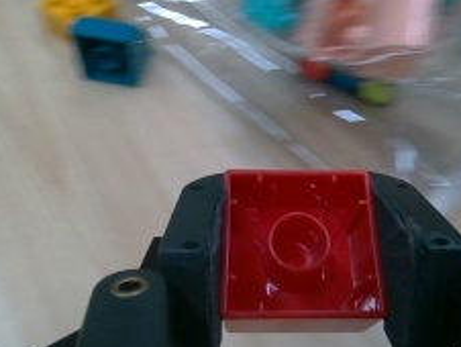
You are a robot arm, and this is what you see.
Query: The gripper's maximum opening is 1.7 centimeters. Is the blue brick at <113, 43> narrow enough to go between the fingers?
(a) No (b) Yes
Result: (a) No
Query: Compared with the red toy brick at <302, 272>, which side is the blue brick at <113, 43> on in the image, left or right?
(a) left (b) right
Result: (a) left
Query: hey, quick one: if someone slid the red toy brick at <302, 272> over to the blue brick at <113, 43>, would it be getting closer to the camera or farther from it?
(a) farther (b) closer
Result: (a) farther
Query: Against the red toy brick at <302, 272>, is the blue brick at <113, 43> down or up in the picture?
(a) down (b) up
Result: (b) up
